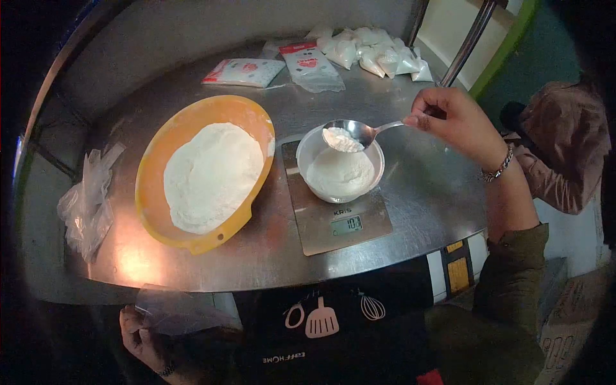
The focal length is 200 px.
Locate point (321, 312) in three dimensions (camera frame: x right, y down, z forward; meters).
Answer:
(0.009, 0.171, 0.266)

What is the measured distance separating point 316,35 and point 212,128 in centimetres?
46.6

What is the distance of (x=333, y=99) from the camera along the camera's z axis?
39.5 centimetres

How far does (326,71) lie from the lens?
40.0 cm

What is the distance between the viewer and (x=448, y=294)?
101.9 centimetres

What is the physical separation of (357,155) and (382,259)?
6.53 inches

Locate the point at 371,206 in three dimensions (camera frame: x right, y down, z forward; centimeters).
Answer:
(8.5, 1.0, 29.8)

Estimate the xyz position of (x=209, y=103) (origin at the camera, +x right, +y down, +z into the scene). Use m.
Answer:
(-0.169, -0.153, 0.252)

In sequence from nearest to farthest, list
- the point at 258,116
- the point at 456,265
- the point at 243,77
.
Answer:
the point at 258,116
the point at 243,77
the point at 456,265

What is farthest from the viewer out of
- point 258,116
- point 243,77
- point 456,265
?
point 456,265

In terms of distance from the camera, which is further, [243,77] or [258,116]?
[243,77]

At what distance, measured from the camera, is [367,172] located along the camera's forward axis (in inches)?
10.76

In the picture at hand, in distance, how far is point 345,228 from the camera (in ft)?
0.950

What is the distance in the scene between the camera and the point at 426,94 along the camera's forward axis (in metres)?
0.168

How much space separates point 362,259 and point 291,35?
65.9 centimetres

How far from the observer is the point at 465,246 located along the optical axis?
3.863ft

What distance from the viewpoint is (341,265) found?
0.281 m

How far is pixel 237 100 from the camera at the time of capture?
0.250m

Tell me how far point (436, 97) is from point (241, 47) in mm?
582

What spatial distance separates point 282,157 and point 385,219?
19.8cm

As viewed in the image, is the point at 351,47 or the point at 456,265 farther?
the point at 456,265

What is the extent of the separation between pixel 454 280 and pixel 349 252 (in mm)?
1281
